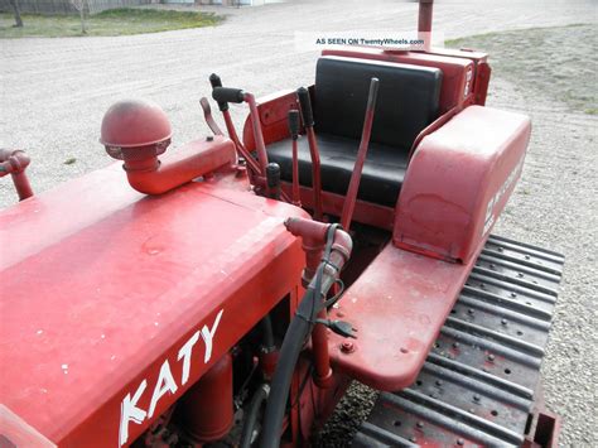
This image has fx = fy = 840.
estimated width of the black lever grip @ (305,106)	3 cm
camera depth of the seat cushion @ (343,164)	300 cm
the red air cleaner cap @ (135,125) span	16 cm
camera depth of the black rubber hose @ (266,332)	211 cm
